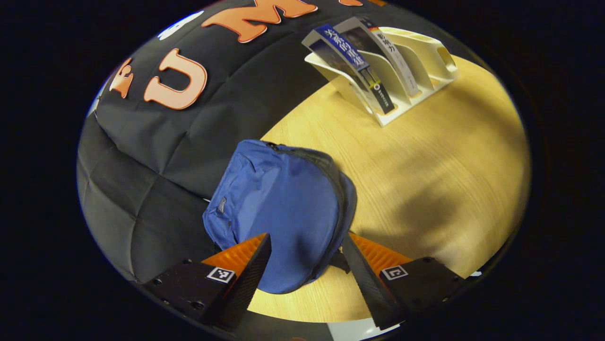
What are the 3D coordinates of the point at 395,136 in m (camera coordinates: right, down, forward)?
(0.173, -0.082, 0.232)

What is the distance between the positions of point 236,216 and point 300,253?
18.9cm

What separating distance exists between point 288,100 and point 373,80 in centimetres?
46.8

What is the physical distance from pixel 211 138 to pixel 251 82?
0.358 m

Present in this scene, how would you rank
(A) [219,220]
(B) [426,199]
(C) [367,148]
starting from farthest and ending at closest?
(A) [219,220], (C) [367,148], (B) [426,199]

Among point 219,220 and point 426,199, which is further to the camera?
point 219,220

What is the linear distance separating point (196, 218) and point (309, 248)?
683 mm

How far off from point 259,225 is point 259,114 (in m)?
0.555

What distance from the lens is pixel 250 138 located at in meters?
0.696

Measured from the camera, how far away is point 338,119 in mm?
386

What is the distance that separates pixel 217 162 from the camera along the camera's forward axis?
2.321 ft

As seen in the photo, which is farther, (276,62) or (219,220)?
(276,62)

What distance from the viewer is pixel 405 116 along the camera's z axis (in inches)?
8.93

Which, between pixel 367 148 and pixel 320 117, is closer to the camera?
pixel 367 148

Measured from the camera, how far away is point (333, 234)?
171mm

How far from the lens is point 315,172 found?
22.1 cm

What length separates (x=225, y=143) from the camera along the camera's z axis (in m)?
0.675

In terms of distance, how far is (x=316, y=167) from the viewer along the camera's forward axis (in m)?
0.223

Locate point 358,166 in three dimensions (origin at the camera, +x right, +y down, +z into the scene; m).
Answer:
(0.101, -0.018, 0.261)

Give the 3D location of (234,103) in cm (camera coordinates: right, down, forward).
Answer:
(-28.7, -34.3, 52.8)

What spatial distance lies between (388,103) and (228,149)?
28.74 inches

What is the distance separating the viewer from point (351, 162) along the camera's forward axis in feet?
0.909

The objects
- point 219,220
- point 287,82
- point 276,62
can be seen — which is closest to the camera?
point 219,220
